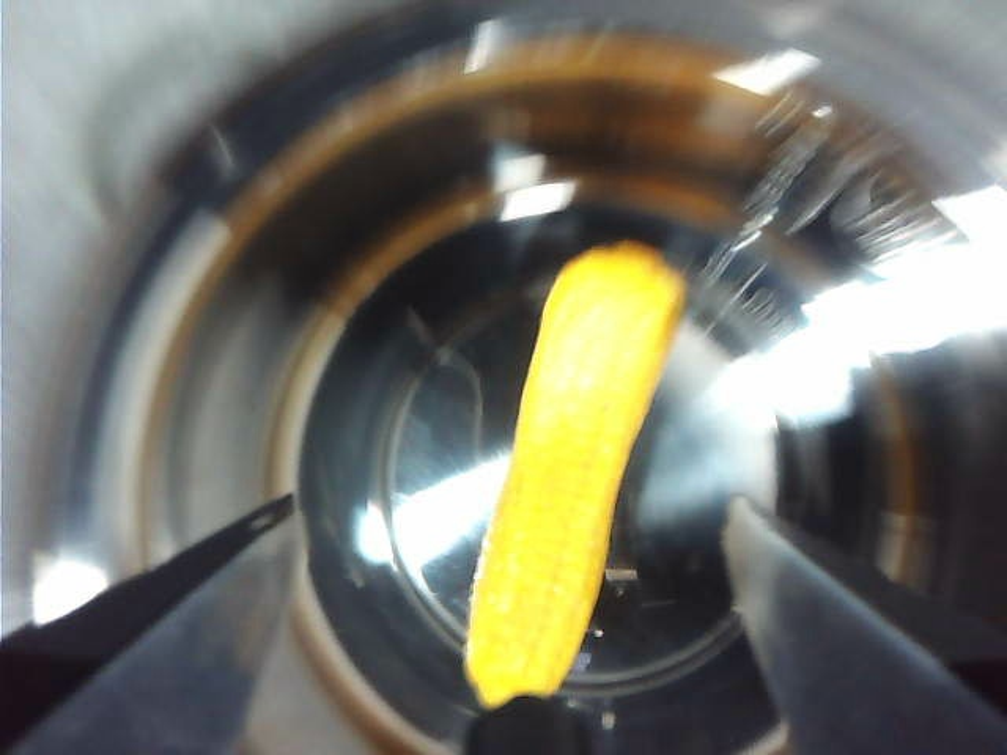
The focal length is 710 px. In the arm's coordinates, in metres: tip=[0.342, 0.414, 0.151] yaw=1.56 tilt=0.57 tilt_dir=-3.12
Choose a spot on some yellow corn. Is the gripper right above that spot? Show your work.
Yellow corn: at (581, 474)
Going straight down, the gripper lands at: (517, 513)
Gap right in the image ≈ 0.016 m
Gap up in the image ≈ 0.010 m
Image right, in the arm's axes = (cos(yaw), sin(yaw)) = (cos(1.56), sin(1.56)) = (0.011, 1.000)
Image up, in the arm's axes = (-sin(yaw), cos(yaw)) = (-1.000, 0.011)
Move = gap right * image right + gap up * image up = 0.016 * (0.011, 1.000) + 0.010 * (-1.000, 0.011) = (-0.010, 0.016) m
Goal = tip + move = (0.342, 0.414) + (-0.010, 0.016) = (0.332, 0.430) m
Length of the move = sqrt((-0.010)^2 + 0.016^2) = 0.019 m
Lined up (within 0.02 m)? 0.019 < 0.02, so yes
